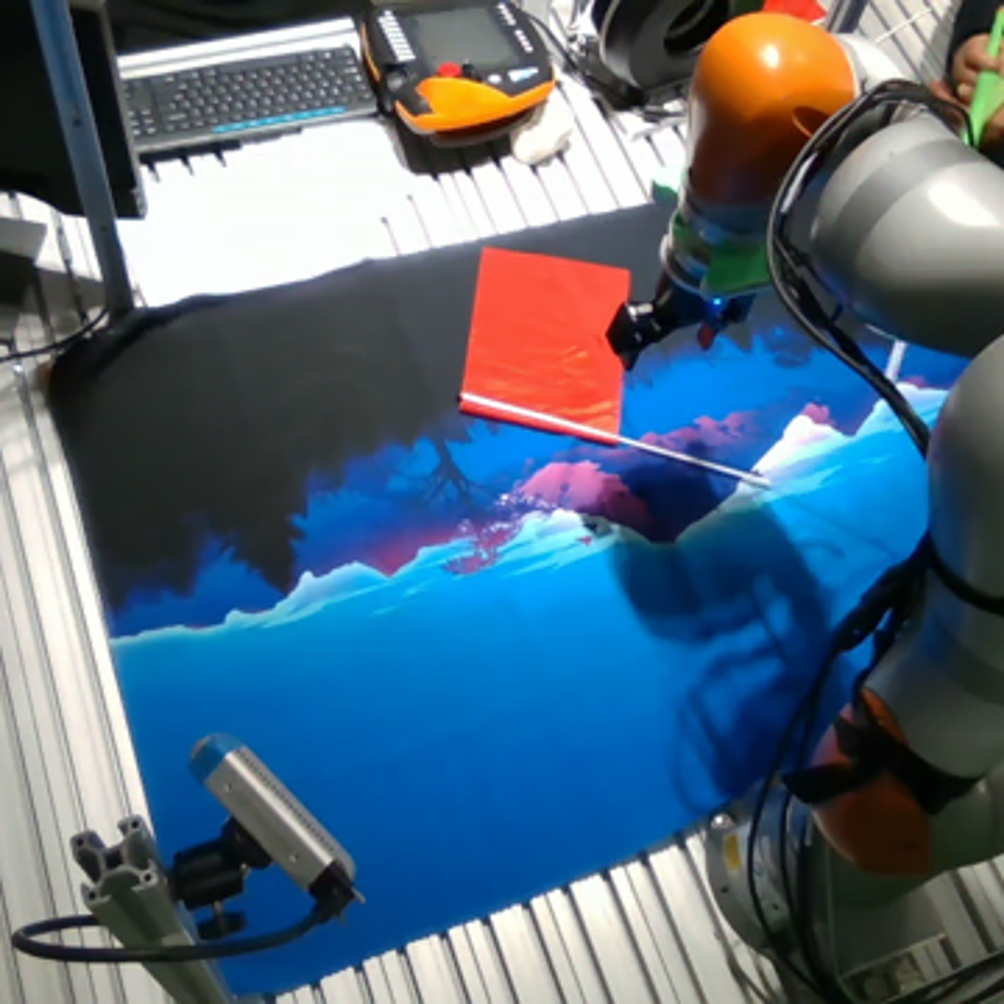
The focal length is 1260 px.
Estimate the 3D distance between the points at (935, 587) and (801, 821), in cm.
24.0
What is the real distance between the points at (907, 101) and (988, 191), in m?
0.183
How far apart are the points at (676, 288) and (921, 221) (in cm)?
38.4
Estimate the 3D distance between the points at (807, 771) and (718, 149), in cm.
49.8
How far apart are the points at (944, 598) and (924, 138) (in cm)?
31.6
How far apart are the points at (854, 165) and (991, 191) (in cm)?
9.4
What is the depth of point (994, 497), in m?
0.731
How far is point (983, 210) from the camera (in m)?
0.823
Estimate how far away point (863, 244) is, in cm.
85.9
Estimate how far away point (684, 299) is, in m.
1.206
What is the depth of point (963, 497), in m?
0.751
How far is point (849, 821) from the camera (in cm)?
96.2
